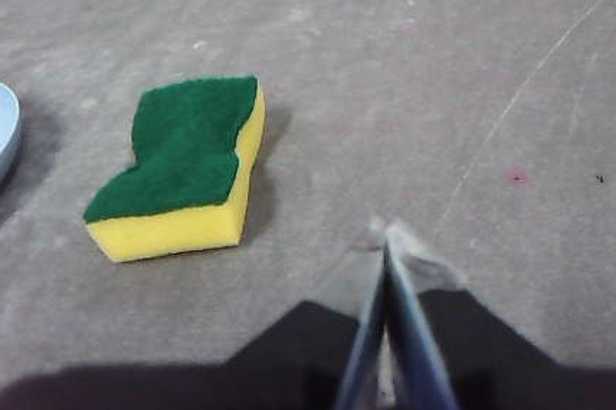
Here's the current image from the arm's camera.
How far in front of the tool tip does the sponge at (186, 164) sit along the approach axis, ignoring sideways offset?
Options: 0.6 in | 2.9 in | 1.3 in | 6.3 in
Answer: 6.3 in
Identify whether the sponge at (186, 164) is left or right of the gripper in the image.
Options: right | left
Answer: left
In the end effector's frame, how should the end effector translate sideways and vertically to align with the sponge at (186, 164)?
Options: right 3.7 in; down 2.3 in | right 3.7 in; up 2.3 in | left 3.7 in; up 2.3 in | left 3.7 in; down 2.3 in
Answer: left 3.7 in; down 2.3 in
